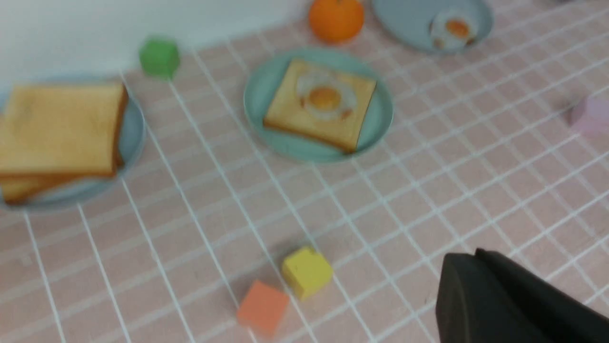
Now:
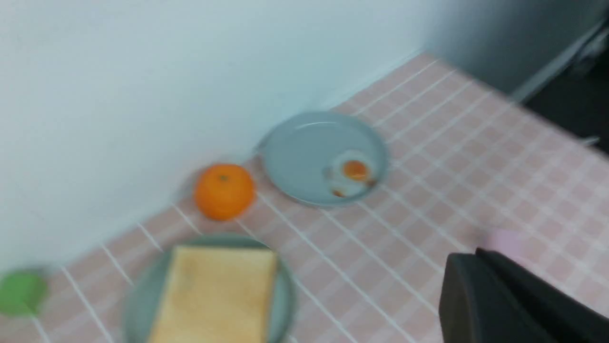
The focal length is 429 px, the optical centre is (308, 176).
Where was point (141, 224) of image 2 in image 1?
[260, 31]
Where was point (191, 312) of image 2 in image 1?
[303, 96]
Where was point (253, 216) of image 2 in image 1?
[357, 47]
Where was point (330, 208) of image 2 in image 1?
[429, 56]
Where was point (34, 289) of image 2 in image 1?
[173, 54]
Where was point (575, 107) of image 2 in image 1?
out of view
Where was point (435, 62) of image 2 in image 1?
out of view
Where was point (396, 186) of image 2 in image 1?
[493, 51]
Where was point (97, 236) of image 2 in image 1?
[222, 32]
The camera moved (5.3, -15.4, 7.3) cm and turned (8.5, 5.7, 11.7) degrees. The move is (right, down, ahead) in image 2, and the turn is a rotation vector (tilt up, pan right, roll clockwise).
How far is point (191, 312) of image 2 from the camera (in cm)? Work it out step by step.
In image 1: (303, 96)
Lens distortion: small
Without the rotation = (303, 96) rotated by (-8.5, -5.7, -11.7) degrees = (251, 167)
Parallax in y = 167 - 312 = -145 px
Pixels from centre = 167 - 176 = -9 px
Depth = (focal length × move down - pixels from centre × move ahead) / parallax = (429 × (-15.4) - (-9) × 7.3) / (-145) = (-6606.6 - (-65.7)) / (-145) = -6540.9 / (-145) = 45.1 cm
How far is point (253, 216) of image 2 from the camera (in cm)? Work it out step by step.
In image 1: (357, 47)
Lens distortion: small
Without the rotation = (357, 47) rotated by (-8.5, -5.7, -11.7) degrees = (294, 111)
Parallax in y = 111 - 216 = -105 px
Pixels from centre = 111 - 176 = -65 px
Depth = (focal length × move down - pixels from centre × move ahead) / parallax = (429 × (-15.4) - (-65) × 7.3) / (-105) = (-6606.6 - (-474.5)) / (-105) = -6132.1 / (-105) = 58.4 cm
